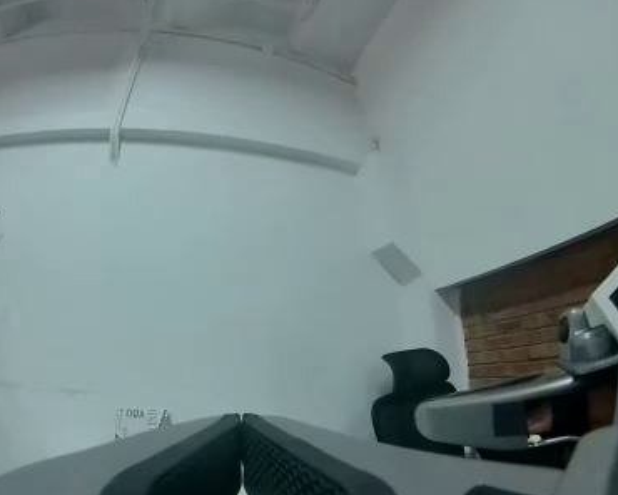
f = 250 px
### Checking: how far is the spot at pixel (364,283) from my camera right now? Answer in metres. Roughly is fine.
1.23 metres.

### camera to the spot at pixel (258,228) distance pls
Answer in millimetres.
1083 millimetres.

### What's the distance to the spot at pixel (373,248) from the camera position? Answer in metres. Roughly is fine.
1.32 metres.

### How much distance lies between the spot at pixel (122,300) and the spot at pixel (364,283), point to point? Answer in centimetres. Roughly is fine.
105 centimetres.

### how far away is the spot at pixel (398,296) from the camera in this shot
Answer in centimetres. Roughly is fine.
130 centimetres.

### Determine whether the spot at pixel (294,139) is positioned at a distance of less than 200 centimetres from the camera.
Yes.

